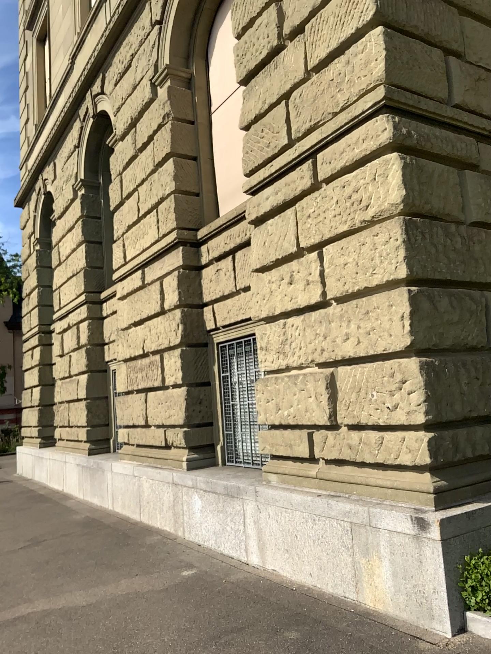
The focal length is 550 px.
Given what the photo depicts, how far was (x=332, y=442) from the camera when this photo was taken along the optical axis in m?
4.35

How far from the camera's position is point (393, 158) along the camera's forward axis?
160 inches

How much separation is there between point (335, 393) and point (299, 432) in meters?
0.58

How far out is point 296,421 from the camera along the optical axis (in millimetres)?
4707

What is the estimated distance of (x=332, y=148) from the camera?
4.56 meters

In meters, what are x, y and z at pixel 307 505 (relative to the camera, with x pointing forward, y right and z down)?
(4.32, 0.49, 1.47)

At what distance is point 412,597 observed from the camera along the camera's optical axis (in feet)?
11.2

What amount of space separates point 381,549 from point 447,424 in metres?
0.99

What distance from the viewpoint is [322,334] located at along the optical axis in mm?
4473

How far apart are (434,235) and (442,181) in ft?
1.59

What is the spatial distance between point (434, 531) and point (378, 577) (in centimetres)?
61

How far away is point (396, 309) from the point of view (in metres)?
3.89

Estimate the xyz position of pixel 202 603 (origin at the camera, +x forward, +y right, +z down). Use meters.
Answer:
(4.05, -0.31, 2.10)

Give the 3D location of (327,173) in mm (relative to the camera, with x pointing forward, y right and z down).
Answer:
(4551, 689, -1217)

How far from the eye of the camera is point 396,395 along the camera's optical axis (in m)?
3.82

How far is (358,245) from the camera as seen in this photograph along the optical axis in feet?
13.7
